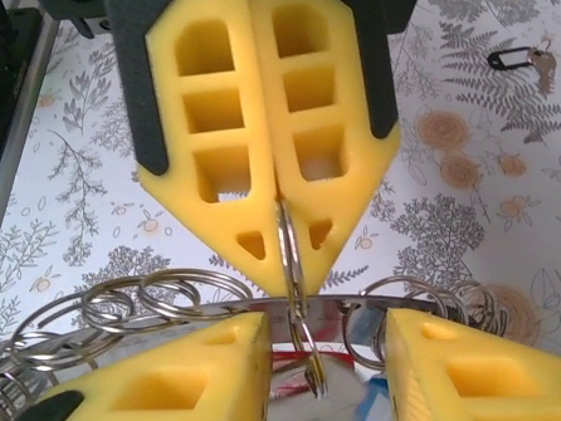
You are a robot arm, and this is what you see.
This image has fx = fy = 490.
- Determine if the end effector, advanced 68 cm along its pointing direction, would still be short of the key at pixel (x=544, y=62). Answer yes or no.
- no
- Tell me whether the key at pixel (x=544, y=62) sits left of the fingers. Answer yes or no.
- no
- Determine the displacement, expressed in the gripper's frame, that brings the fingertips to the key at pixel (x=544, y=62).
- right by 19.5 cm, then down by 4.2 cm, then forward by 34.9 cm
